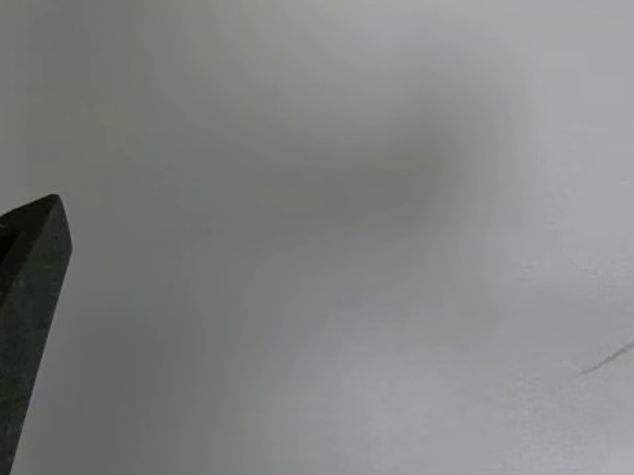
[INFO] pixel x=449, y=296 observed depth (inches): 9
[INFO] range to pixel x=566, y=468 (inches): 9
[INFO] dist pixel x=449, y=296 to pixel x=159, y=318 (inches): 3
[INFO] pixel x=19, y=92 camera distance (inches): 10
